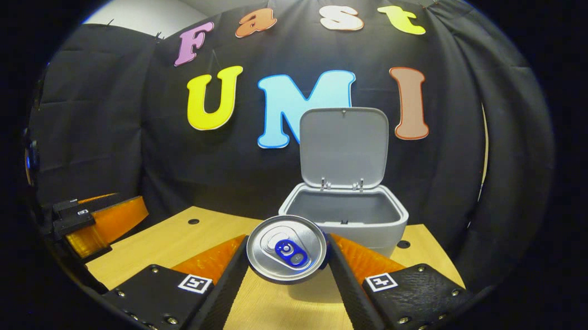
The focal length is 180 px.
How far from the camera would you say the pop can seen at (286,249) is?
0.121 m
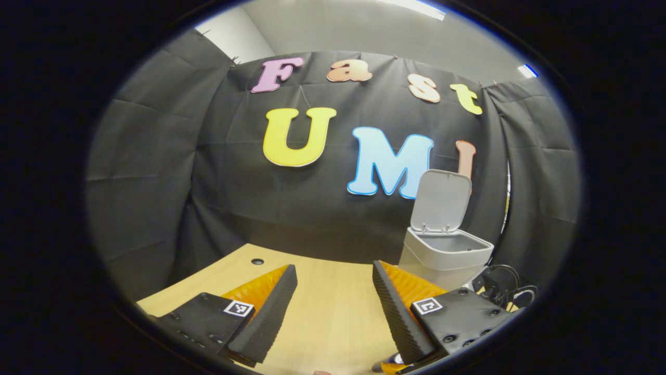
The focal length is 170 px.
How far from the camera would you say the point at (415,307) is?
0.059 m
